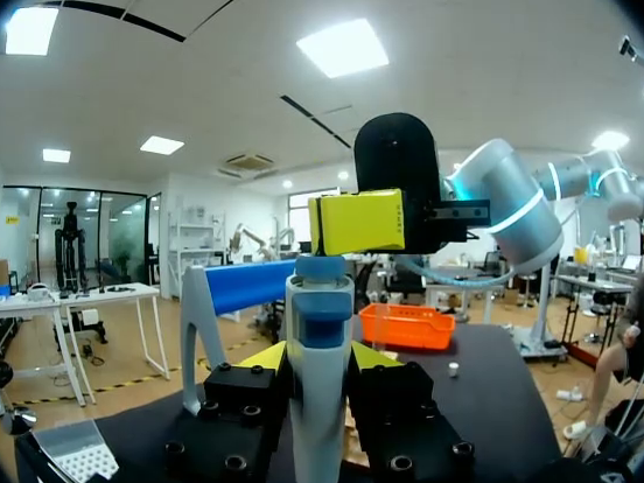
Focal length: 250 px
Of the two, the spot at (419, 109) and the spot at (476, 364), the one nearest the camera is the spot at (476, 364).
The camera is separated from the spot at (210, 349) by 0.27 meters.
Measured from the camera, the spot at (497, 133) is 2.68 meters away.
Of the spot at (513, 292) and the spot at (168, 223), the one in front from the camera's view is the spot at (513, 292).
